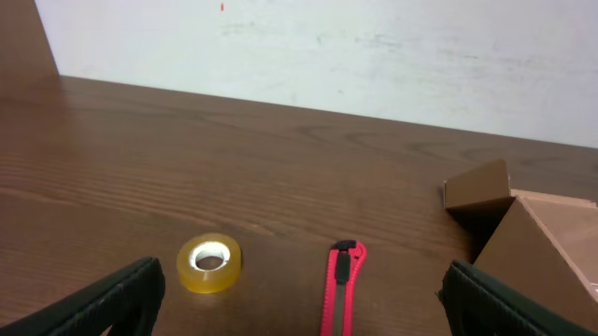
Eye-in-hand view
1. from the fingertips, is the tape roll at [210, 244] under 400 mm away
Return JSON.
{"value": true}
